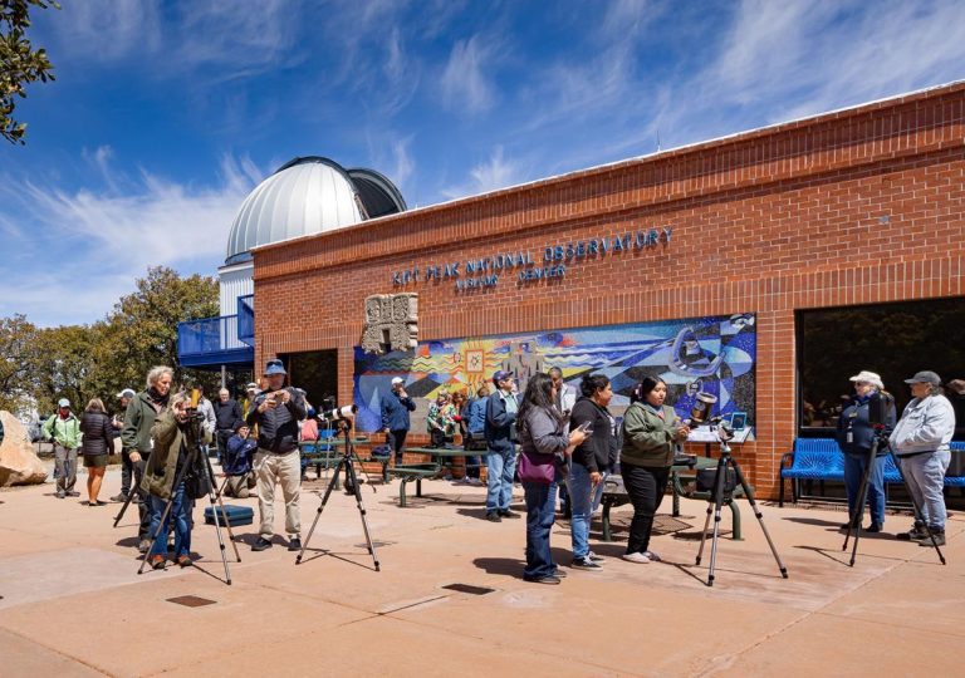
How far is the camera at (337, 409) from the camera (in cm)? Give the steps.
Edges: (317, 413), (356, 413)
Real size ≈ 37.5 cm
Size in the image = 356 − 317 = 39 px
Focal length ≈ 870 px
Distance = focal length × real size ÷ size in the image = 870 × 37.5 ÷ 39 = 836.5 cm
